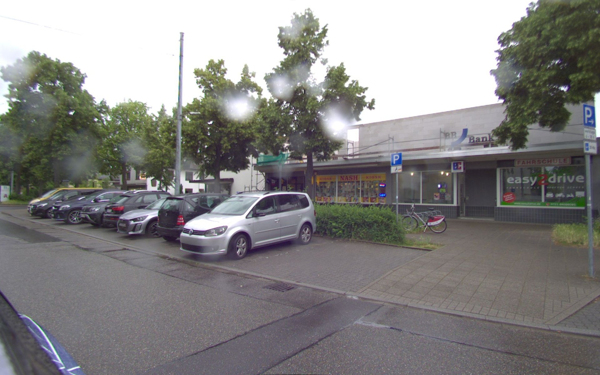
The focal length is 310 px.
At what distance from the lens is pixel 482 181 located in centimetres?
1892

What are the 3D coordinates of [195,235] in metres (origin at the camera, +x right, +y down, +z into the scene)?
(-2.39, 1.14, 7.46)

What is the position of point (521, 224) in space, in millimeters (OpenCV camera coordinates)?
(11119, 1812, 15341)

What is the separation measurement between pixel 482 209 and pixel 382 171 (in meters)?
6.28

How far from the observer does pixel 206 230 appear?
23.8 ft

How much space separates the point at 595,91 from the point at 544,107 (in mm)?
1358

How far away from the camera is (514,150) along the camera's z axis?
607 inches

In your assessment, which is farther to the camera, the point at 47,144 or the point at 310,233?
the point at 47,144

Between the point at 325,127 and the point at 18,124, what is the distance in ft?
86.8

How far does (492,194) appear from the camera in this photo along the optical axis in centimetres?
1850

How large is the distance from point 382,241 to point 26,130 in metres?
30.8

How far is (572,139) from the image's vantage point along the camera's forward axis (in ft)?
48.9

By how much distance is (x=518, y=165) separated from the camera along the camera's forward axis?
1650 centimetres

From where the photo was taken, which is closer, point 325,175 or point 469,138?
point 469,138

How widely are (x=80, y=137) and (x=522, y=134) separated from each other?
106ft

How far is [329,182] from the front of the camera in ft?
79.7

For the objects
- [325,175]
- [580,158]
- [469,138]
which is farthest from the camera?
[325,175]

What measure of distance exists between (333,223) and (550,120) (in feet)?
31.3

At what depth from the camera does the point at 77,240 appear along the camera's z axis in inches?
424

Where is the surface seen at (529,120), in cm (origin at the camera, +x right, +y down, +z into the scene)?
(767, -209, 1022)

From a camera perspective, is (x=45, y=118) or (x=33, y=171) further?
(x=33, y=171)

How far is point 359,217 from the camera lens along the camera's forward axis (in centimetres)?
1045

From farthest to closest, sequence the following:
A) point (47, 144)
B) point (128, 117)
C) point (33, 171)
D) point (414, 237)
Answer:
point (33, 171), point (128, 117), point (47, 144), point (414, 237)
